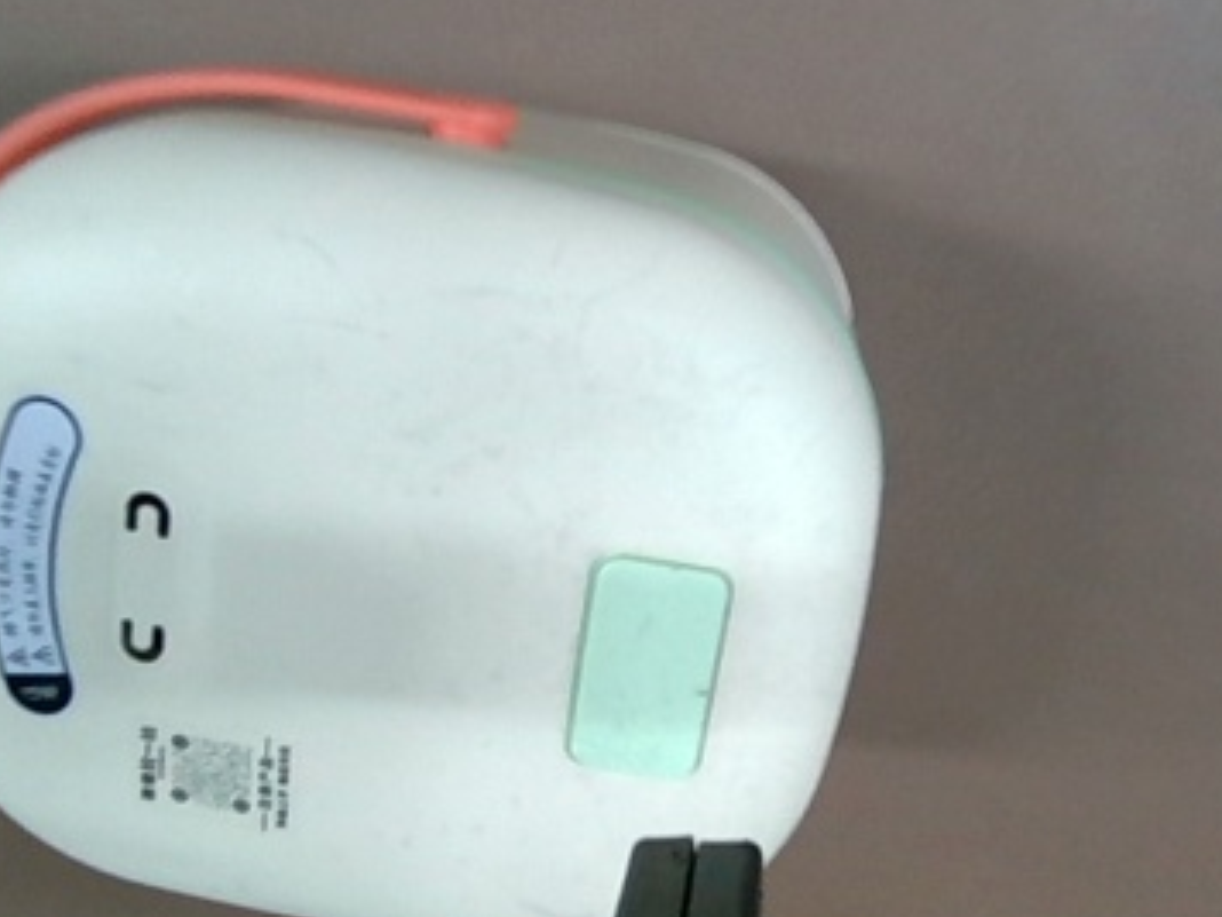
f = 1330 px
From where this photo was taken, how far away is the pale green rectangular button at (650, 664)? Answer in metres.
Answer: 0.25 metres
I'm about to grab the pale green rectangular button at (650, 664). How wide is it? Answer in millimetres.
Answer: 26 millimetres
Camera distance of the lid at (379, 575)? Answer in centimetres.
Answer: 24 centimetres
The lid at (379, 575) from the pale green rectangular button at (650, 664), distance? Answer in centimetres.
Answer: 5 centimetres
